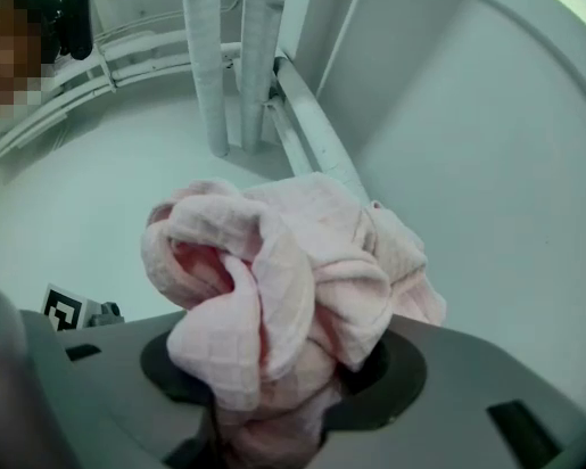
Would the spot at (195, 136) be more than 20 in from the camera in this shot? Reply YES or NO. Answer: YES
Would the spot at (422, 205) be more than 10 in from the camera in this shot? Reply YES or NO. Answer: YES
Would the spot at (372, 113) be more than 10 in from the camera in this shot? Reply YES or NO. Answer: YES
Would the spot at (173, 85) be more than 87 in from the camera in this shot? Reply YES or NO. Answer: NO
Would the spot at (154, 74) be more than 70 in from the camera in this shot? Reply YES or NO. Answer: NO
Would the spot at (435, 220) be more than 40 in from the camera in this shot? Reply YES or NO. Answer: NO
